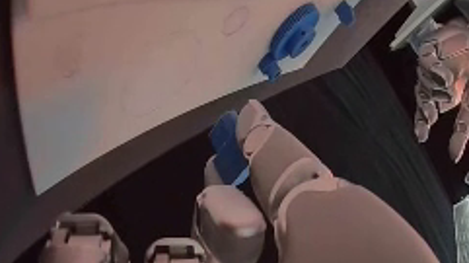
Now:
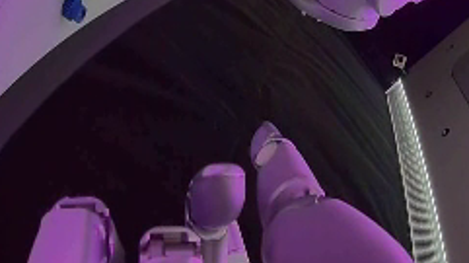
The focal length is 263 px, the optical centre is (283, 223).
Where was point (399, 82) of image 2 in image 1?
[468, 200]
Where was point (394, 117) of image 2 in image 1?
[458, 233]
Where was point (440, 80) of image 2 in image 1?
out of view
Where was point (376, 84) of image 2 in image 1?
[445, 197]
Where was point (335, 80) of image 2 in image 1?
[412, 187]
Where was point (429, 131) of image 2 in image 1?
out of view
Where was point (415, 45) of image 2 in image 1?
out of view
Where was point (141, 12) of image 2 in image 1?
[290, 84]
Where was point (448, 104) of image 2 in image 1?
out of view
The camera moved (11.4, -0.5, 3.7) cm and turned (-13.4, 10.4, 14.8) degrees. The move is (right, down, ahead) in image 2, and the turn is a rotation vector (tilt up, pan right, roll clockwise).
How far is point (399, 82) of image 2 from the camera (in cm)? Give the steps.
Match in image 1: (468, 200)
Lens distortion: too large to triangulate
Estimated depth ≈ 271.3 cm
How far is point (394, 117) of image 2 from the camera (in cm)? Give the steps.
Match in image 1: (458, 233)
Lens distortion: too large to triangulate
Estimated depth ≈ 263.5 cm
